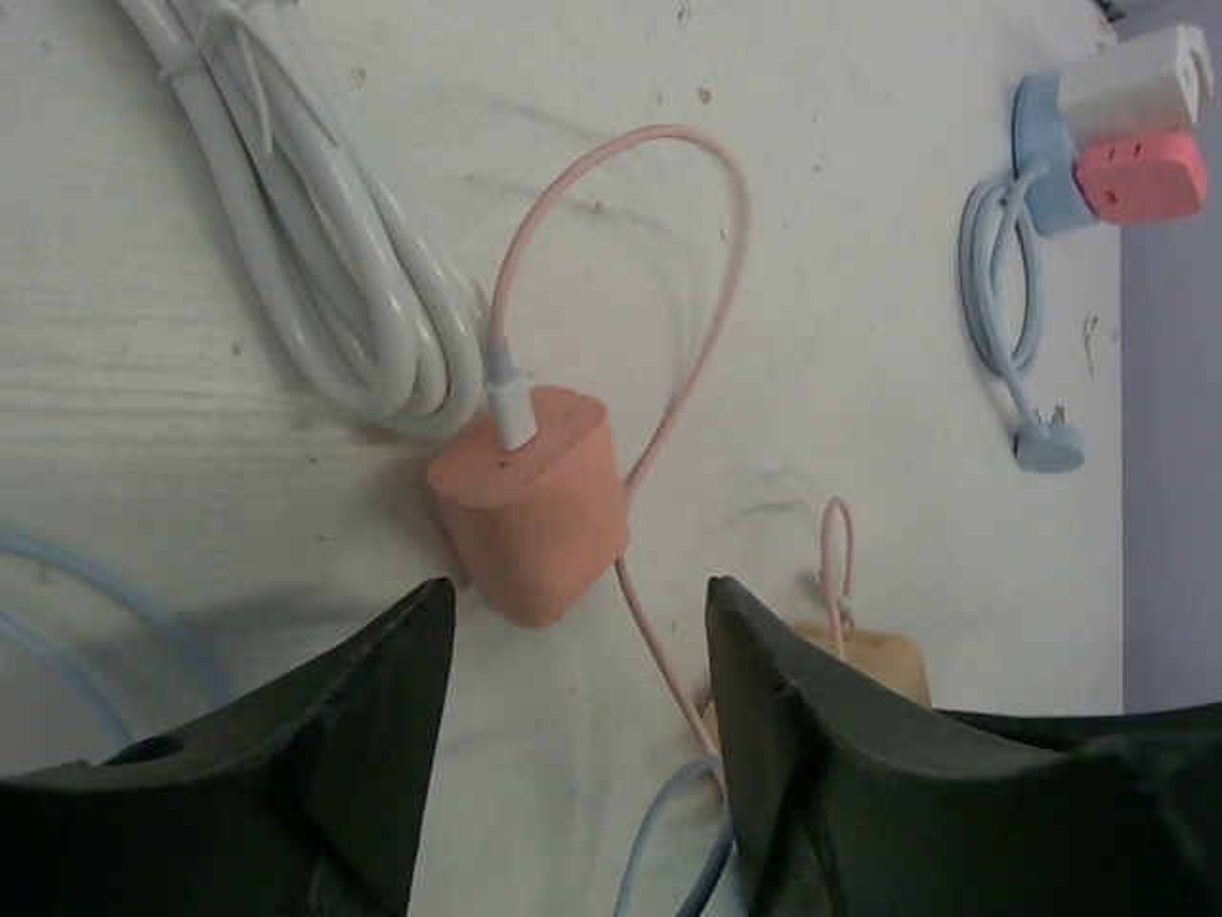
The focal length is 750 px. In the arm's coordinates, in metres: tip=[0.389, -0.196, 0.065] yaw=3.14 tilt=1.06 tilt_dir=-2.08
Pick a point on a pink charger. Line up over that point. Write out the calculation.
Pink charger: pixel (529, 501)
Where the gripper would land: (533, 579)
Gap right in the picture ≈ -0.006 m
Gap up in the picture ≈ 0.017 m
Picture right, in the arm's axes = (cos(yaw), sin(yaw)) = (cos(3.14), sin(3.14)) = (-1.000, 0.002)
Picture up, in the arm's axes = (-sin(yaw), cos(yaw)) = (-0.002, -1.000)
Move = gap right × picture right + gap up × picture up = -0.006 × (-1.000, 0.002) + 0.017 × (-0.002, -1.000) = (0.006, -0.017) m
Goal = tip + move = (0.389, -0.196) + (0.006, -0.017) = (0.395, -0.213) m
Length of the move = √(0.006² + (-0.017)²) = 0.018 m
Lined up already (within 0.02 m)? 0.018 < 0.02, so yes
